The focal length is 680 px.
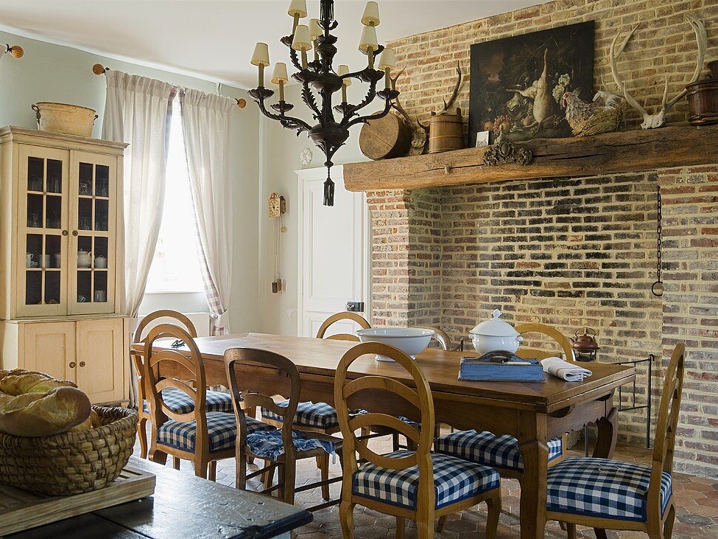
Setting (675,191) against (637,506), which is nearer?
(637,506)

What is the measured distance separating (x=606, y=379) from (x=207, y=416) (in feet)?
6.36

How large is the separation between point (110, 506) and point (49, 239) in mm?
4788

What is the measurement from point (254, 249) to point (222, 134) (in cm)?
126

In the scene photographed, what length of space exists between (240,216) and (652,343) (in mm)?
4285

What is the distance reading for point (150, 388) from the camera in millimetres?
3412

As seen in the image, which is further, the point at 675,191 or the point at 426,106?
the point at 426,106

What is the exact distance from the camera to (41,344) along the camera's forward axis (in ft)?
16.9

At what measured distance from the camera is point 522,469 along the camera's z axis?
2.81 metres

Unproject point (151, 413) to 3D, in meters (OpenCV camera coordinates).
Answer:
(-1.04, 0.72, 3.41)

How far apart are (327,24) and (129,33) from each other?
117 inches

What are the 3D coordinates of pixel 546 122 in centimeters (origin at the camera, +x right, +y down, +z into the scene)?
(132, -103, 475)

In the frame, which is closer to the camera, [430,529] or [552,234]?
[430,529]

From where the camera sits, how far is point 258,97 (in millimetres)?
3253

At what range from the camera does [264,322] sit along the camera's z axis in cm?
734

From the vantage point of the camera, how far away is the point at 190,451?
318 cm

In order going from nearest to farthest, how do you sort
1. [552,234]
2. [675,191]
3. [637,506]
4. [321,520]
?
1. [637,506]
2. [321,520]
3. [675,191]
4. [552,234]

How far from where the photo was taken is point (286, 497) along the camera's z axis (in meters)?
3.00

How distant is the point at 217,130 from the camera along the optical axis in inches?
268

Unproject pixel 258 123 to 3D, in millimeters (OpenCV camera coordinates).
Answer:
(-1084, -1579, 7349)

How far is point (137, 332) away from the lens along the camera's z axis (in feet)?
13.3

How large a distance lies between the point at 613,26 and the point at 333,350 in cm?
296

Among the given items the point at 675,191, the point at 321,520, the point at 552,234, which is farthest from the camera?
the point at 552,234
